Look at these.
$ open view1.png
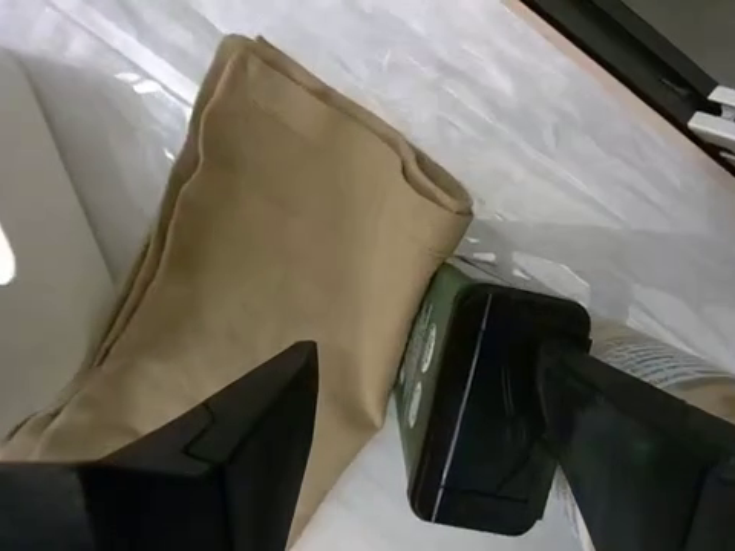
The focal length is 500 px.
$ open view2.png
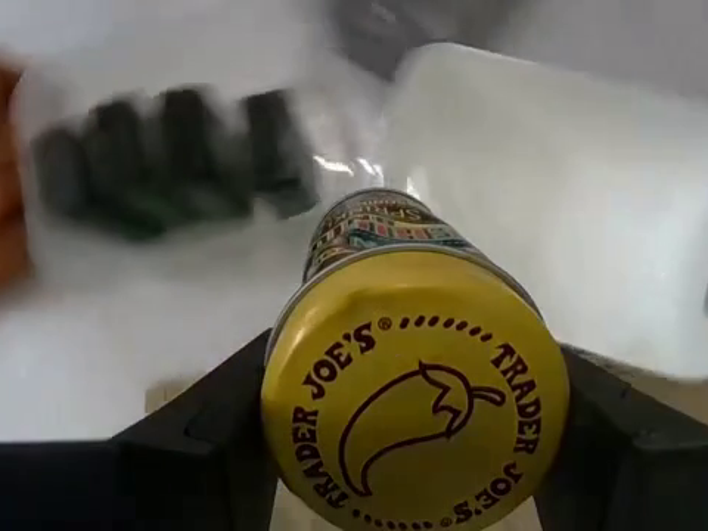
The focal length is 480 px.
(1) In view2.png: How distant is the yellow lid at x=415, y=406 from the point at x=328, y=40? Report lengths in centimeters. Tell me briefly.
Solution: About 35.5 centimeters, straight-line.
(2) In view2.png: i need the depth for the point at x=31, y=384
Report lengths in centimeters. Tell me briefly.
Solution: Looks like 34.1 centimeters.
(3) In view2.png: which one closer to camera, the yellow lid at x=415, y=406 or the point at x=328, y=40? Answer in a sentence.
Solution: The yellow lid at x=415, y=406 is nearer.
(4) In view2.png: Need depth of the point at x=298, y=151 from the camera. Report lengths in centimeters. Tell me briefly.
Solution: Depth: 26.0 centimeters.
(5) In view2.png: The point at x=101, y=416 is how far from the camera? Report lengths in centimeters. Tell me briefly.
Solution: Close to 33.2 centimeters.
